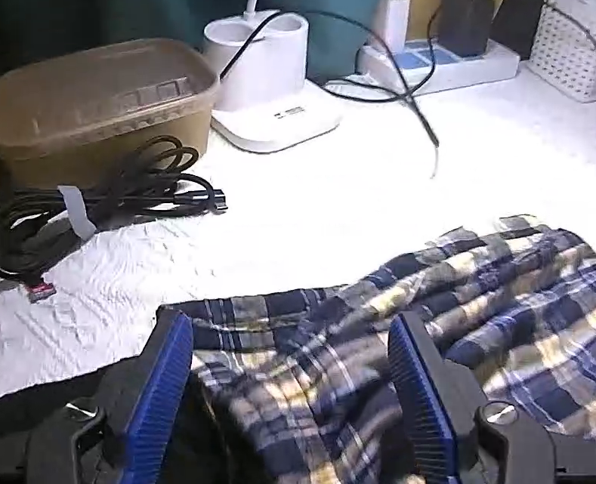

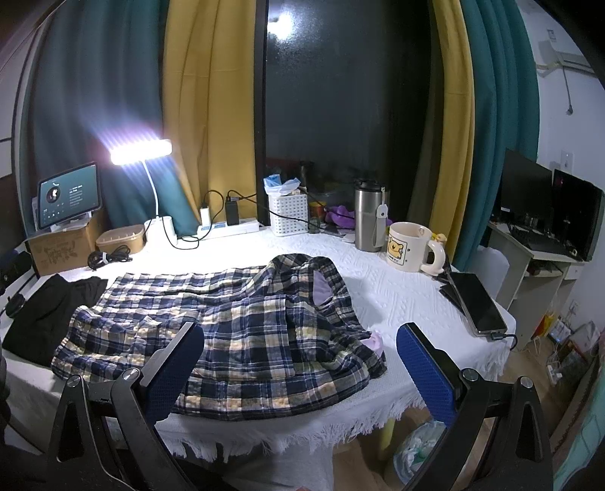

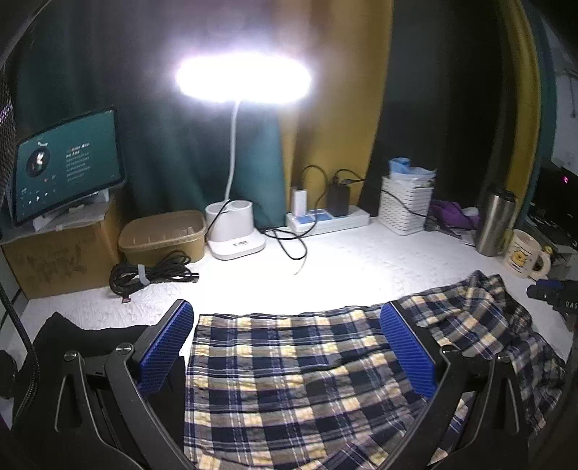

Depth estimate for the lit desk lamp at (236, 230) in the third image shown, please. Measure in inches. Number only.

16

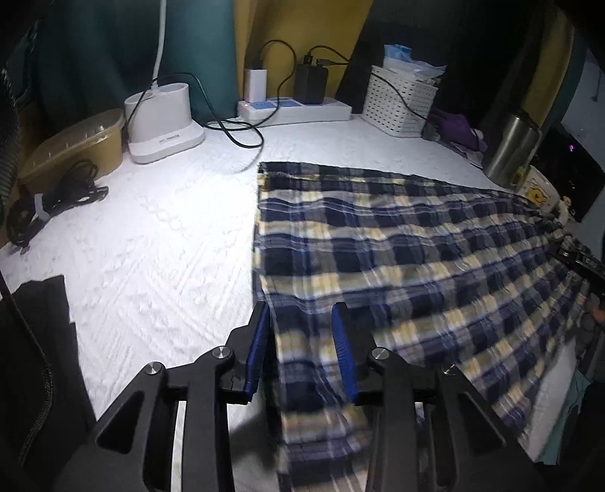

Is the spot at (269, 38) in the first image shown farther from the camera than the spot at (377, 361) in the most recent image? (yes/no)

Yes

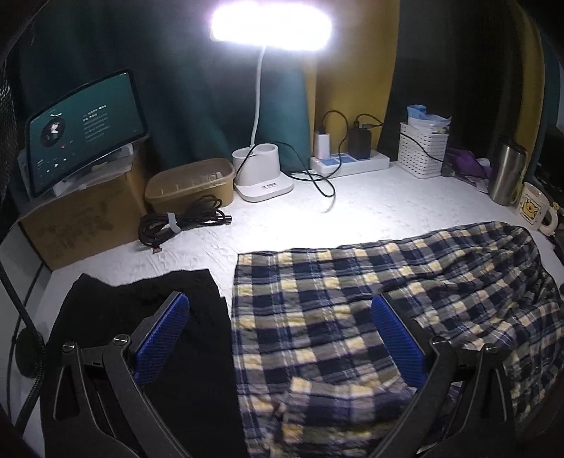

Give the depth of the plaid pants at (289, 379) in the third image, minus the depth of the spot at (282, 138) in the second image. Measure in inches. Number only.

-18

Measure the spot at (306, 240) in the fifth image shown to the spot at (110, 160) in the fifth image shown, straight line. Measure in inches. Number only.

13

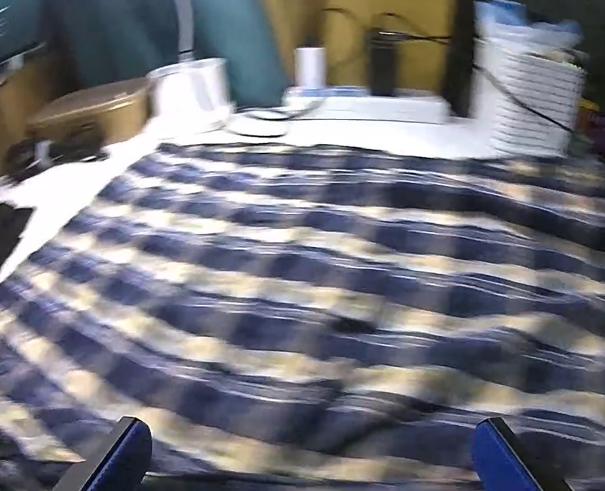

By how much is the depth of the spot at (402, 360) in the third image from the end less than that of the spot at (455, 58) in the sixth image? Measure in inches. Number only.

13

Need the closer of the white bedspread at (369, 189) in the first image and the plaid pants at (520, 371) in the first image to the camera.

plaid pants

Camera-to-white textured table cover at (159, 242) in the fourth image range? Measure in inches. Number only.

6

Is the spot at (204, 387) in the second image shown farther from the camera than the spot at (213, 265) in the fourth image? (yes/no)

Yes

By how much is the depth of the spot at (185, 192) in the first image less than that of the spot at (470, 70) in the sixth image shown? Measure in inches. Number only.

5

